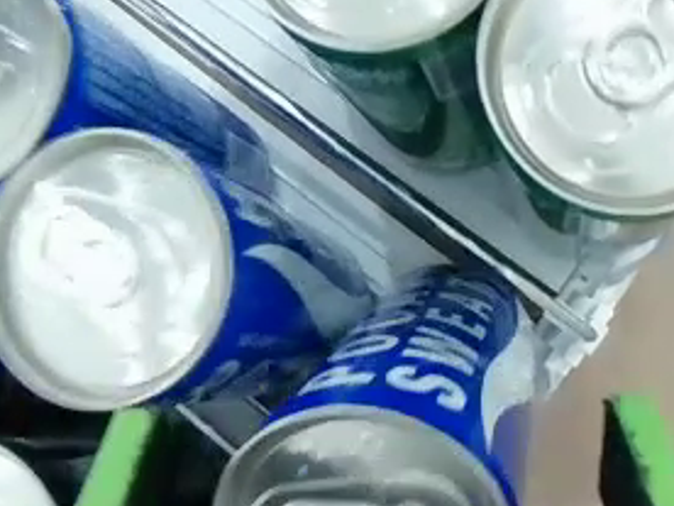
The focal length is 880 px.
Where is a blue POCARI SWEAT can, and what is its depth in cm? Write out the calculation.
Position in the image: (137, 277)
Edge pixels: (100, 408), (222, 177)
Apparent size = √((222 − 100)² + (408 − 177)²) = 261 px
True size ≈ 4.8 cm
Depth = focal length × true size / apparent size = 880 × 4.8 / 261 = 16.2 cm
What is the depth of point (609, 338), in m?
0.272
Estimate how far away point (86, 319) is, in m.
0.153
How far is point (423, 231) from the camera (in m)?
0.284
